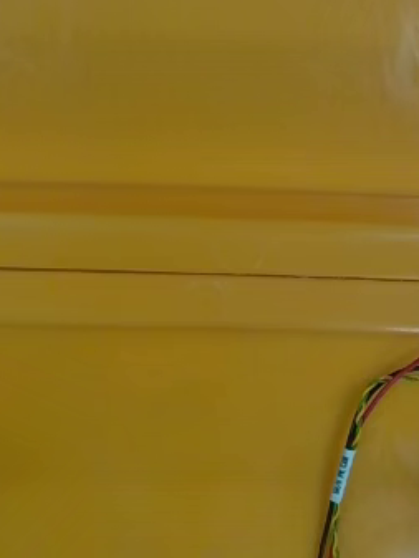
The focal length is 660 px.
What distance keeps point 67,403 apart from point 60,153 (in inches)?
3.71

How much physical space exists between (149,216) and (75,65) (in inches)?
3.15

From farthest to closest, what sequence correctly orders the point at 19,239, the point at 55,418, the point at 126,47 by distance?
the point at 55,418 → the point at 126,47 → the point at 19,239

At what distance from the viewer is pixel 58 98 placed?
0.230 metres

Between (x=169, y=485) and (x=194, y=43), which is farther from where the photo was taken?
(x=169, y=485)

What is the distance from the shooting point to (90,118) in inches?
9.12

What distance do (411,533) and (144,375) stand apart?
0.132 m

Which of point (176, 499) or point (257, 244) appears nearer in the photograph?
point (257, 244)

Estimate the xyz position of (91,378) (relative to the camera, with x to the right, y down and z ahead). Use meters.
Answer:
(-0.046, 0.039, 0.249)

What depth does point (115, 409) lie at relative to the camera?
0.251 meters

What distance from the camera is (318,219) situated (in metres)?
0.186

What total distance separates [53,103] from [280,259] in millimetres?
104

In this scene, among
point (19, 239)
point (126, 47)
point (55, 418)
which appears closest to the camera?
point (19, 239)

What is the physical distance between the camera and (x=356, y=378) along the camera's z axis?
256mm

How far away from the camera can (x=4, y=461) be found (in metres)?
0.252

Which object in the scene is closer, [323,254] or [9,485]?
[323,254]

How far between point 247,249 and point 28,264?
0.059 m

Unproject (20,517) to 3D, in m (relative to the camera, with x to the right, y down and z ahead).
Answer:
(-0.078, 0.098, 0.256)

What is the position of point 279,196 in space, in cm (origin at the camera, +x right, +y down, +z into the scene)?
(2.4, -2.9, 23.8)

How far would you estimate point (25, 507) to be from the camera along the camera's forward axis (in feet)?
0.839

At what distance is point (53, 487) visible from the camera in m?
0.255

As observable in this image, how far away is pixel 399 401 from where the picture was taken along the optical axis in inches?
10.20

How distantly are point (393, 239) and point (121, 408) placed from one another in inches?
4.91
